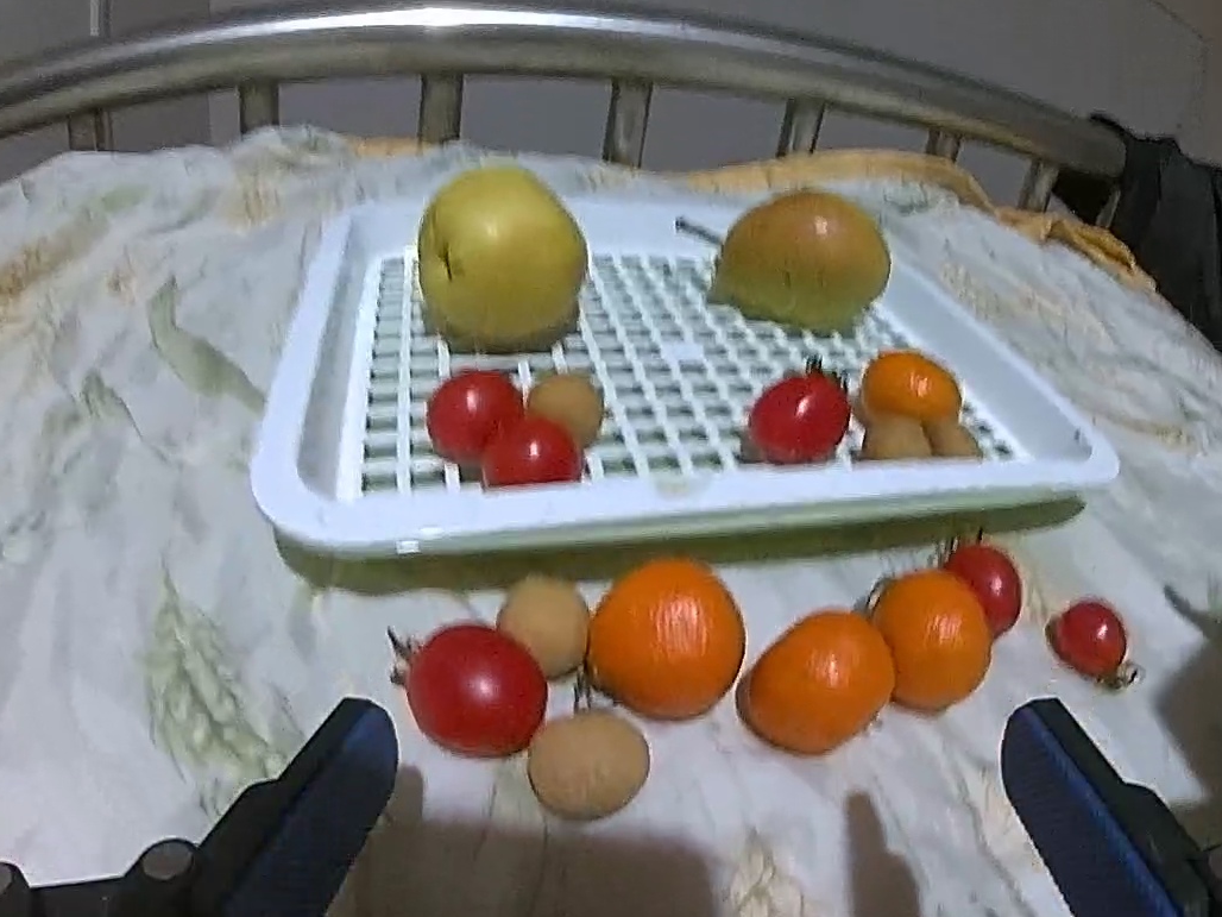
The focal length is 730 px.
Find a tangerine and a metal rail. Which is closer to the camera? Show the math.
Tangerine: at (665, 632), depth ≈ 17.0 cm
Metal rail: at (441, 42), depth ≈ 40.0 cm
Compare the depths: 17.0 < 40.0
Closer: tangerine
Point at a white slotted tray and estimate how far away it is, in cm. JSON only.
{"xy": [348, 476], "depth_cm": 21.3}
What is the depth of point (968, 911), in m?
0.148
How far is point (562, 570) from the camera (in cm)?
21.0
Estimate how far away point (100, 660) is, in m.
0.145
